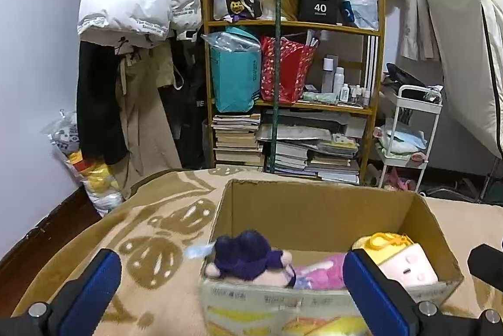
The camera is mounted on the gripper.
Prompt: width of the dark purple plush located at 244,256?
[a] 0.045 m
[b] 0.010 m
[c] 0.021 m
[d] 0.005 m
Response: [a] 0.045 m

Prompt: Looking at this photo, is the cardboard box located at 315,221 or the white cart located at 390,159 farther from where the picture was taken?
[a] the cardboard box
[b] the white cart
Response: [b] the white cart

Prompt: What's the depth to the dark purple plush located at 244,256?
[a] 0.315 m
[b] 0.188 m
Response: [b] 0.188 m

